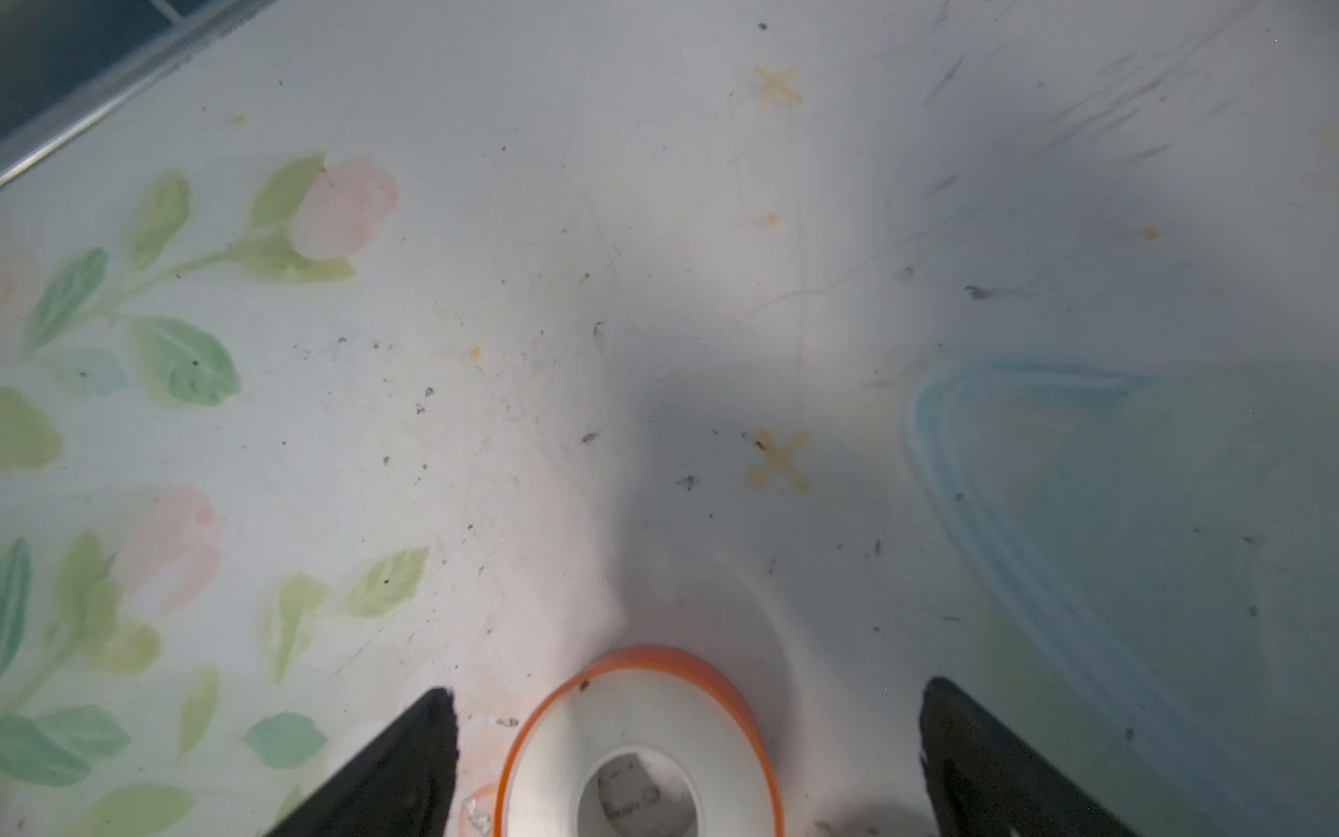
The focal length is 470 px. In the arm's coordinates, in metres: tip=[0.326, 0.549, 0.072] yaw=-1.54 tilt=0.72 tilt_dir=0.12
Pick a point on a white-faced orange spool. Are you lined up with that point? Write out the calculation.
White-faced orange spool: at (648, 699)
Going straight down, the gripper lands at: (689, 663)
Offset right in the image ≈ -0.010 m
Offset up in the image ≈ -0.008 m
Image right, in the arm's axes = (cos(yaw), sin(yaw)) = (cos(-1.54), sin(-1.54)) = (0.031, -1.000)
Image up, in the arm's axes = (-sin(yaw), cos(yaw)) = (1.000, 0.031)
Move = offset right * image right + offset up * image up = -0.010 * (0.031, -1.000) + (-0.008) * (1.000, 0.031) = (-0.008, 0.010) m
New position = tip + move = (0.326, 0.549) + (-0.008, 0.010) = (0.318, 0.559) m
Distance to move = sqrt((-0.008)^2 + 0.010^2) = 0.013 m
Lined up (within 0.02 m)? 0.013 < 0.02, so yes
